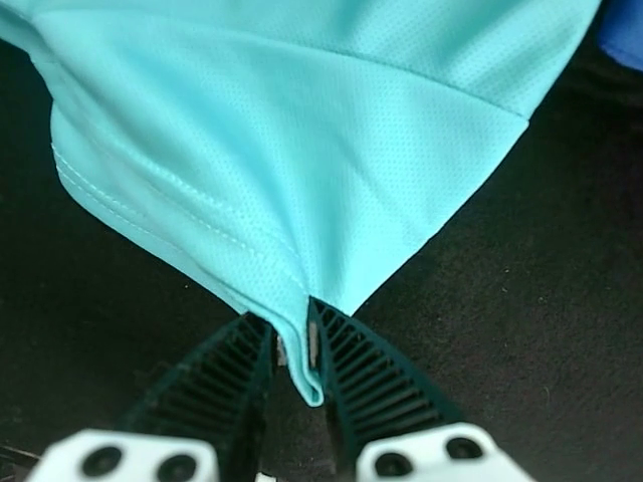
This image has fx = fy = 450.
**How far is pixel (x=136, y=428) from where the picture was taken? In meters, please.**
Approximately 0.079 meters.

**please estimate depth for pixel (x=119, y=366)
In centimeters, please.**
Estimated at 20.1 centimeters.

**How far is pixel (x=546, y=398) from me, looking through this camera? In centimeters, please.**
It's about 20.7 centimeters away.

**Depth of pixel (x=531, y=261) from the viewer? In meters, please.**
Around 0.183 meters.

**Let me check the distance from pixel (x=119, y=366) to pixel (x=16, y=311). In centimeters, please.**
Approximately 4.7 centimeters.

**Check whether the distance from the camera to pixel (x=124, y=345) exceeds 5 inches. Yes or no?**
yes

